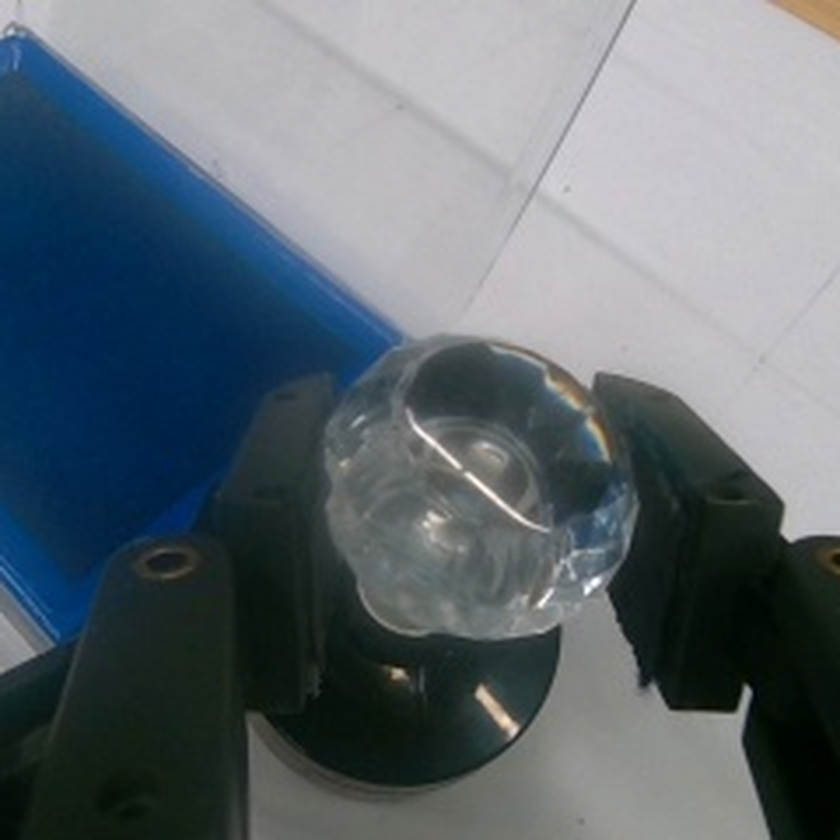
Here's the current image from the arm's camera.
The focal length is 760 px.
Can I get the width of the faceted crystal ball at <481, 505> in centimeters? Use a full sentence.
To grasp the faceted crystal ball at <481, 505>, the gripper must open about 3.5 cm.
